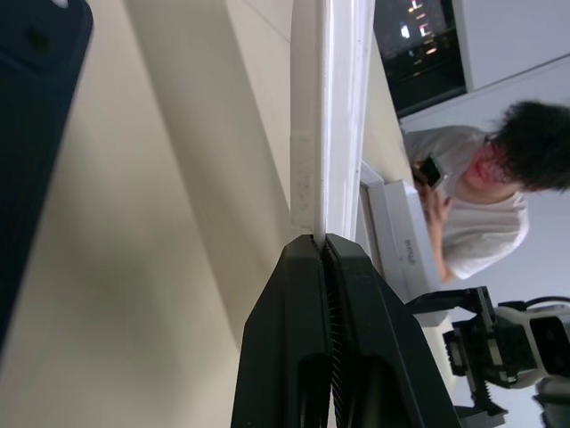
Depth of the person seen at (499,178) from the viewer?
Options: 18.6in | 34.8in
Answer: 34.8in
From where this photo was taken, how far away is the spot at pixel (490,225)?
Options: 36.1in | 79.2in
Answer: 36.1in
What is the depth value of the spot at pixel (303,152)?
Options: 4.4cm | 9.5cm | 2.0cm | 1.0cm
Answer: 9.5cm
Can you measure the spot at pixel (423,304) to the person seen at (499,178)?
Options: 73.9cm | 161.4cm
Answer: 73.9cm
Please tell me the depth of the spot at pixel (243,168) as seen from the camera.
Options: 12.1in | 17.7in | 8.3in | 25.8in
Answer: 8.3in
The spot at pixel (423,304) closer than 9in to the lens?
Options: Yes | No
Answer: No
